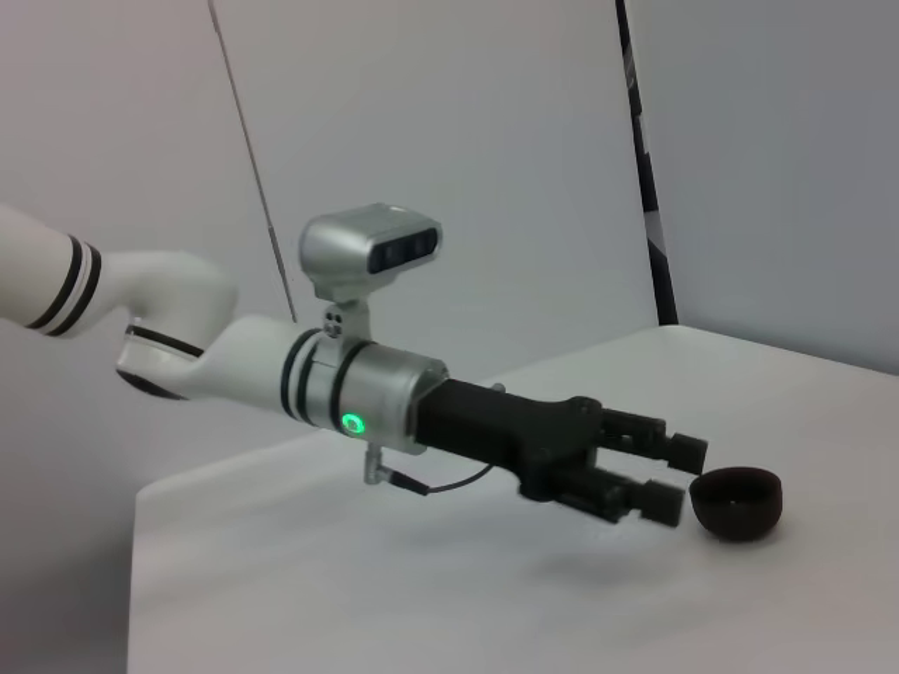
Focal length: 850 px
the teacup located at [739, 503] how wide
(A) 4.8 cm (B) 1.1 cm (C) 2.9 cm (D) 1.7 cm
(A) 4.8 cm
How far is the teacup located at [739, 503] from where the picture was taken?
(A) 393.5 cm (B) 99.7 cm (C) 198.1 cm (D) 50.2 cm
(D) 50.2 cm
